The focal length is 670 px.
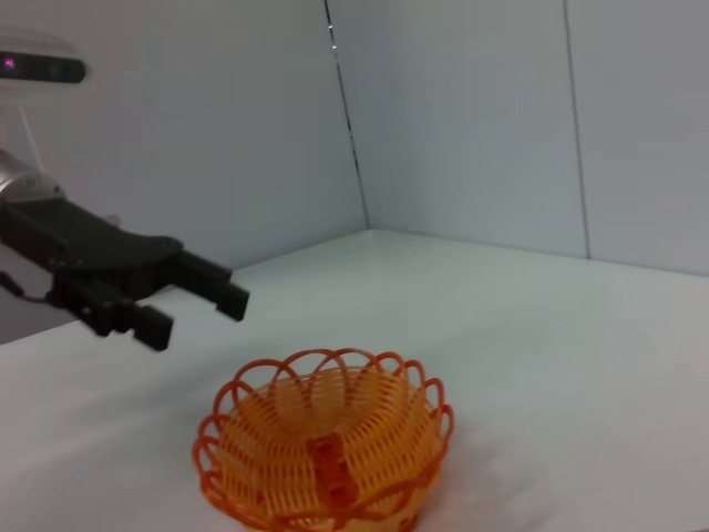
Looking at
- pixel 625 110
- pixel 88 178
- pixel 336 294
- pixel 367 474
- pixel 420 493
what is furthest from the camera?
pixel 88 178

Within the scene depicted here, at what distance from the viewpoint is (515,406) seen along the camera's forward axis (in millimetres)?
397

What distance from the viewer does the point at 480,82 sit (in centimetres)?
68.9

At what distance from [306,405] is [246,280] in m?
0.423

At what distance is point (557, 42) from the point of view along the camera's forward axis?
59.1 centimetres

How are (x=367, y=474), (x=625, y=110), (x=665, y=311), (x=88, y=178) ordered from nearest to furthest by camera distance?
1. (x=367, y=474)
2. (x=665, y=311)
3. (x=625, y=110)
4. (x=88, y=178)

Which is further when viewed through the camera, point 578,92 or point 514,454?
point 578,92

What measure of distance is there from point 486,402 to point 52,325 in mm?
619

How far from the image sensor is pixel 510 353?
472mm

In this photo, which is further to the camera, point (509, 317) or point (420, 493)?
point (509, 317)

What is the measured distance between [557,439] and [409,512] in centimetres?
10.8

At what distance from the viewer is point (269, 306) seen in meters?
0.692

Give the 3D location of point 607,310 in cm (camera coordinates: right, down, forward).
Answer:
(18.6, 3.3, 51.2)

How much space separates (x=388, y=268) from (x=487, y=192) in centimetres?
13.7

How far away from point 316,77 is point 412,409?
0.645m

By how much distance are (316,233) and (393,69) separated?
0.252m

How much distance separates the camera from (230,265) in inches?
34.72

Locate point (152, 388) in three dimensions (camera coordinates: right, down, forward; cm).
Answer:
(-16.5, 9.6, 53.4)

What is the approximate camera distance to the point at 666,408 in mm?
366

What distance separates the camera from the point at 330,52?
912 mm

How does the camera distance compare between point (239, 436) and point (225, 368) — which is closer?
point (239, 436)

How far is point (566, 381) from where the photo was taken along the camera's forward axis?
41.5 cm

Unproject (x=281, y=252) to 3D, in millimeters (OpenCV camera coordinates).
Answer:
(-109, -21, 916)
